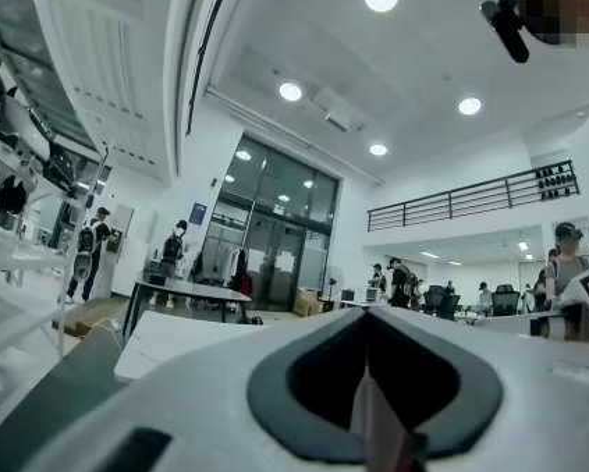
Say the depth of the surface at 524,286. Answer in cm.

about 486.7 cm

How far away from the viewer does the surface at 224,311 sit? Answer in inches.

about 110.3 in

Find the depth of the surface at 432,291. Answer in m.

about 3.677 m

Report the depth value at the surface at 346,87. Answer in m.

about 4.450 m

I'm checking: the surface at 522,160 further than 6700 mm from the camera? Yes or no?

no

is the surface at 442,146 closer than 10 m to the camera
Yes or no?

yes

